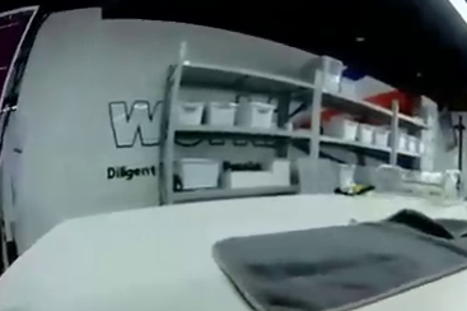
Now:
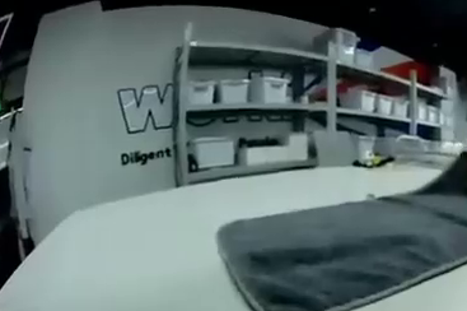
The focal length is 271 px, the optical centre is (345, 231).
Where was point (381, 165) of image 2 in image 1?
[361, 193]
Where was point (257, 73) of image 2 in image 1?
[245, 97]
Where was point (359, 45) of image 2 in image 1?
[344, 73]
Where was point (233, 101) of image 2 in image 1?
[220, 124]
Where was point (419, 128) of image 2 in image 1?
[399, 157]
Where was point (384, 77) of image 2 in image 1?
[367, 106]
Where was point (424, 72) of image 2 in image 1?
[406, 102]
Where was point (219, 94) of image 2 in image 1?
[207, 116]
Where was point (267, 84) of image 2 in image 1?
[254, 109]
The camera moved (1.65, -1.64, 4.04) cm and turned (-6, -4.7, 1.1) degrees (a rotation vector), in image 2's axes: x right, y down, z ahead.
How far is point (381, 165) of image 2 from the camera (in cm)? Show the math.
Same point in image 1: (361, 193)
Lens distortion: small
Without the rotation = (361, 193) rotated by (6, 4.7, -1.1) degrees = (383, 163)
Parallax in x = 383 − 381 = 2 px, too small to triangulate
Depth by eye ≈ 146.4 cm
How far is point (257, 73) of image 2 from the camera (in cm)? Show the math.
Same point in image 1: (245, 97)
Lens distortion: too large to triangulate
Depth by eye ≈ 256.1 cm
